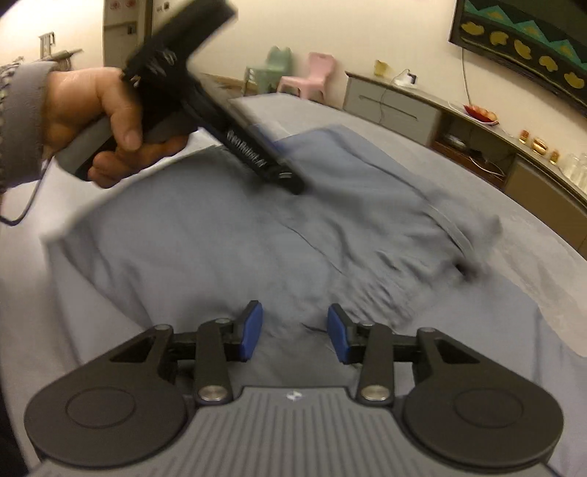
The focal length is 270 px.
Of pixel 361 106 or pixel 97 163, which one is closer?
pixel 97 163

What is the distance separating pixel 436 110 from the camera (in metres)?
1.23

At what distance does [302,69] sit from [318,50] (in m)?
0.27

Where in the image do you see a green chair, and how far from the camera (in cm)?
[273,69], 208.7 cm

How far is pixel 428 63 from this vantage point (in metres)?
1.36

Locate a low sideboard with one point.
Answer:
(475,125)

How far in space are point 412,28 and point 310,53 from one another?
92.5 cm

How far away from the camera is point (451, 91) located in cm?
136.4

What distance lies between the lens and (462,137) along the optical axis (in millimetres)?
1362

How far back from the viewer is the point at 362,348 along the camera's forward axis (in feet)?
0.28

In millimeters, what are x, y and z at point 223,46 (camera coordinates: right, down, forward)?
(-819, -2338, 2467)

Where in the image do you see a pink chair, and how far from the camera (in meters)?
[312,76], 2.005 meters

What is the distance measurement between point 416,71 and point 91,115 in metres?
1.99

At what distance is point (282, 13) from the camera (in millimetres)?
1815

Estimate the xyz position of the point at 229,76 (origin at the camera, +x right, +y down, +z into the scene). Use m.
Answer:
(-0.745, -1.980, 2.665)

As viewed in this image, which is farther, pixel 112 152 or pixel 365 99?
pixel 365 99

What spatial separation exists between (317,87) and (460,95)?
1135 mm

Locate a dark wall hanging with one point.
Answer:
(531, 37)

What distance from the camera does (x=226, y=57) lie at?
2.52m

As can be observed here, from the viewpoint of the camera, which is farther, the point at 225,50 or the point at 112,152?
the point at 225,50

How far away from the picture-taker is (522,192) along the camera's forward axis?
1.03 meters
